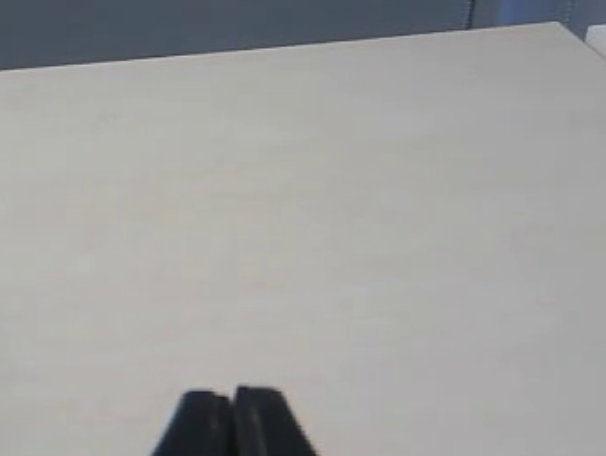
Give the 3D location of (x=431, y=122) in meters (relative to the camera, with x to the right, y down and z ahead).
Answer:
(0.081, -0.067, 0.569)

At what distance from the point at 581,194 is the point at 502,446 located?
197 mm

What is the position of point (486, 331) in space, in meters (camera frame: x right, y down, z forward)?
(0.083, 0.047, 0.409)

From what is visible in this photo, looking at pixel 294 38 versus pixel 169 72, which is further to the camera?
pixel 294 38

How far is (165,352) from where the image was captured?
1.285ft

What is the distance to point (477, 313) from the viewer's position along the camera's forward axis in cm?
41.8

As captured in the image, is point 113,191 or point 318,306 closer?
point 318,306

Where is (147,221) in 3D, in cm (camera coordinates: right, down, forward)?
(-8.4, -0.3, 47.4)

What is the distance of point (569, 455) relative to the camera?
352 millimetres

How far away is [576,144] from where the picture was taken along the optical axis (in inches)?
21.58

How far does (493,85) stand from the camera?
0.61m

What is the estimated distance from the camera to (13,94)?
59.7 centimetres

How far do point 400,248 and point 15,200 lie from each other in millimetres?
217

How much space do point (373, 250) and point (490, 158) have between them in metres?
0.12

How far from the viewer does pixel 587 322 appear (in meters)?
0.41

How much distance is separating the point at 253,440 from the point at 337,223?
377 mm

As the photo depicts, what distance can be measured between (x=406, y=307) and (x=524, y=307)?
54 mm

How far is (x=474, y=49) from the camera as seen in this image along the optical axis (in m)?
0.66

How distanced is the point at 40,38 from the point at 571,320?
0.66m

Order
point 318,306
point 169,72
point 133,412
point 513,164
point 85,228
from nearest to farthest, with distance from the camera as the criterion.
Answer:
1. point 133,412
2. point 318,306
3. point 85,228
4. point 513,164
5. point 169,72

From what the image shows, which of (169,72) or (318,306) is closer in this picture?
(318,306)

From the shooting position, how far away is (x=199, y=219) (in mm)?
476

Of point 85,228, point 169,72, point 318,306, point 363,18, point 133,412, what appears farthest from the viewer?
point 363,18
